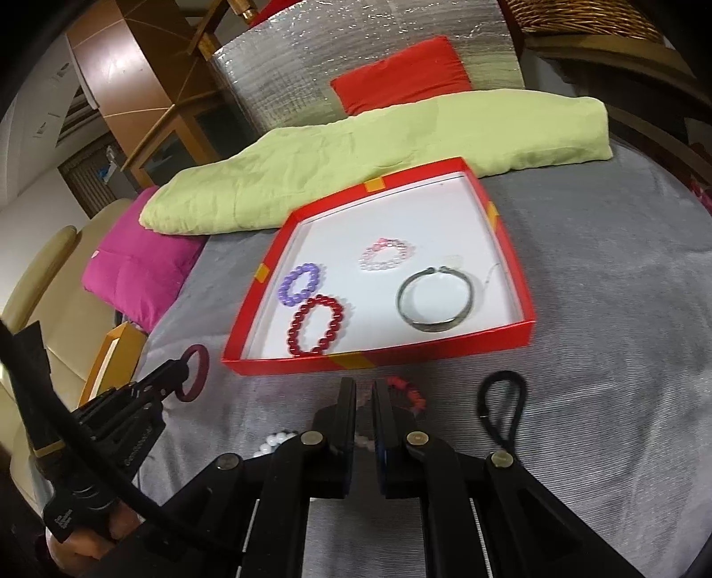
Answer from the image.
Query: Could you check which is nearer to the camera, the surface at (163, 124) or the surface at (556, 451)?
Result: Checking the surface at (163, 124) against the surface at (556, 451), the one with less depth is the surface at (556, 451).
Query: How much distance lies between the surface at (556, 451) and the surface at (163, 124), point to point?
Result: In the real scene, the surface at (556, 451) and the surface at (163, 124) are separated by 1176mm, point to point.
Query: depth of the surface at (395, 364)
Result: Along the camera's viewing axis, the surface at (395, 364) is 193mm out.
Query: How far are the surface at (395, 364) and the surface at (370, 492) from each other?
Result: The Euclidean distance from the surface at (395, 364) to the surface at (370, 492) measures 91mm.
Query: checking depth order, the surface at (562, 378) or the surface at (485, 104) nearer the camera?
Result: Of the surface at (562, 378) and the surface at (485, 104), the one in front from the camera's view is the surface at (562, 378).
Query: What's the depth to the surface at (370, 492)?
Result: Along the camera's viewing axis, the surface at (370, 492) is 142mm out.
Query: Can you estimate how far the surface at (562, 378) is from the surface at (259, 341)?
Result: The 3D distance between the surface at (259, 341) and the surface at (562, 378) comes to 270mm.
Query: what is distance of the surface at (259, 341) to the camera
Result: The estimated depth of the surface at (259, 341) from the camera is 270mm.
